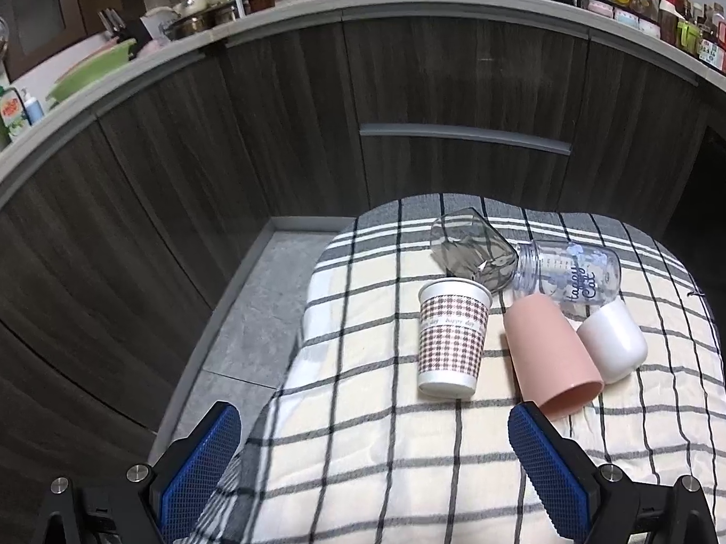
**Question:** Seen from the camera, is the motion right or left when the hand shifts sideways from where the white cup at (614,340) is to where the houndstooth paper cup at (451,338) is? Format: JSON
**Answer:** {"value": "left"}

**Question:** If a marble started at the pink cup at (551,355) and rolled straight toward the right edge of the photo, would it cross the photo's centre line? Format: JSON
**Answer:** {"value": "no"}

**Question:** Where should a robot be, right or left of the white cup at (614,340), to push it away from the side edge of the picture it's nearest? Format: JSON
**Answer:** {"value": "right"}

